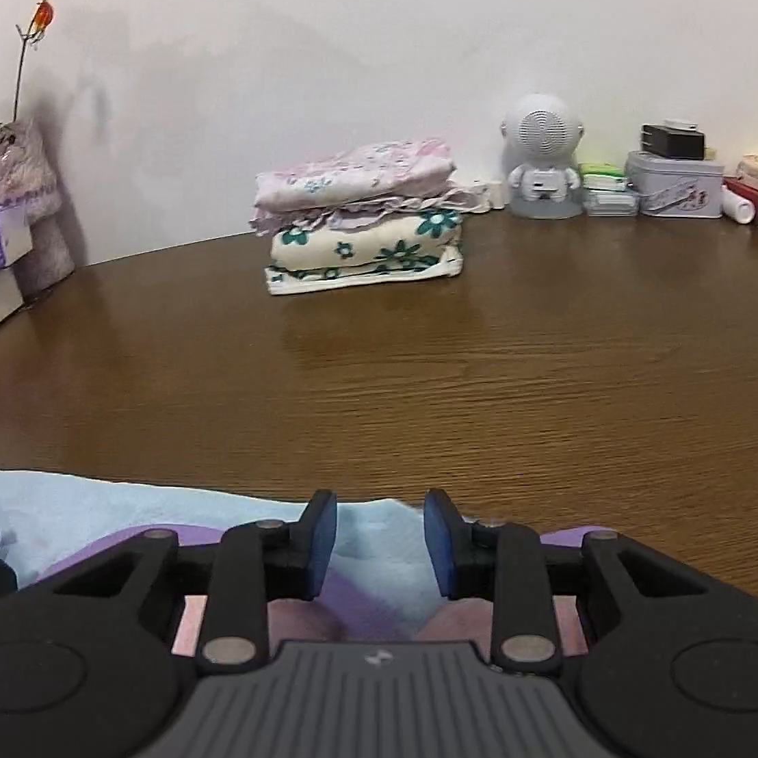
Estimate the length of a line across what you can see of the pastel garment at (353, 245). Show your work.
Physical span ≈ 15.3 cm
Endpoints: (270, 256), (460, 233)
Apparent span = √((460 - 270)² + (256 - 233)²) = 191 px
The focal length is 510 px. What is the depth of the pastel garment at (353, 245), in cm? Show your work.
Depth = focal length × physical span / apparent span = 510 × 15.3 / 191 = 40.9 cm
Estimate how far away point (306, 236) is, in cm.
39.3
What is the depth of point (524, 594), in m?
0.071
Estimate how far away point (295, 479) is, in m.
0.226
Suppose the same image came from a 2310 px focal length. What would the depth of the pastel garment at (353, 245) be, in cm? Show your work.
Depth = focal length × physical span / apparent span = 2310 × 15.3 / 191 = 185.0 cm
